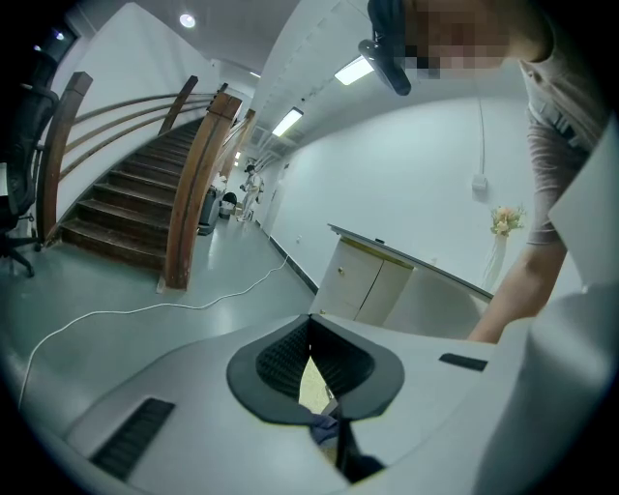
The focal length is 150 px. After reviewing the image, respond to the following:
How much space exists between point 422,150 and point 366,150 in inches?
24.98

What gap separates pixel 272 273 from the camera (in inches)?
64.58

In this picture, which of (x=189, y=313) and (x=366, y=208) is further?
(x=366, y=208)

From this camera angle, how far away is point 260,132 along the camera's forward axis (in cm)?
308.9

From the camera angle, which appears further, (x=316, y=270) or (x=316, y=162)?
(x=316, y=162)

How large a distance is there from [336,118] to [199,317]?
3.085 m

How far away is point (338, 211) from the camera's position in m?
1.526

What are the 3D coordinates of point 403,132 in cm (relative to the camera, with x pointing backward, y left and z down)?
(-99.7, -85.9, -102.2)

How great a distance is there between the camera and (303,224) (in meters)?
2.065

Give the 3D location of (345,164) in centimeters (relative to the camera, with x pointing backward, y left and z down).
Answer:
(-157.9, -43.1, -95.2)

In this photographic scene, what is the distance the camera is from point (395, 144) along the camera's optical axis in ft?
3.502

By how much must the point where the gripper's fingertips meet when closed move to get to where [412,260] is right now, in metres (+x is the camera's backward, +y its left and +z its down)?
(-0.276, -0.302, -0.006)

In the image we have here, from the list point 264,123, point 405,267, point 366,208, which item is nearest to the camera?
point 405,267

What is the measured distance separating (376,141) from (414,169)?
613mm

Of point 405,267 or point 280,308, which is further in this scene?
point 280,308

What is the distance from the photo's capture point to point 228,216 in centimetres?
337.9

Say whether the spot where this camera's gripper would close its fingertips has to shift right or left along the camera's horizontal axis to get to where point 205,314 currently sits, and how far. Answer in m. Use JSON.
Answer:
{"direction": "left", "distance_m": 0.638}

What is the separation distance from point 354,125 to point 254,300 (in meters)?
2.338

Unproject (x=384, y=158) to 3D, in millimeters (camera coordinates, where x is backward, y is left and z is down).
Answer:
(-1153, -696, -808)

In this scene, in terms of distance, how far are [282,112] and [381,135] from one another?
2206 millimetres

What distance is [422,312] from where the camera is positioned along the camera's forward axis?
64.3cm

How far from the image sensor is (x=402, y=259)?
0.416 m

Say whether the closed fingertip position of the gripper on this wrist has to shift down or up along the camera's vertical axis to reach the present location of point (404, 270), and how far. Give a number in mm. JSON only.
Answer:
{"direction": "down", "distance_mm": 50}

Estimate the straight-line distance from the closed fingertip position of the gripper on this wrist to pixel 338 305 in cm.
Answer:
55.2

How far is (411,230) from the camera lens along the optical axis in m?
0.878

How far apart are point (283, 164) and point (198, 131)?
11.123ft

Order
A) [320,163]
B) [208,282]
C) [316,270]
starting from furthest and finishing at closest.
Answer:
[320,163] > [316,270] > [208,282]
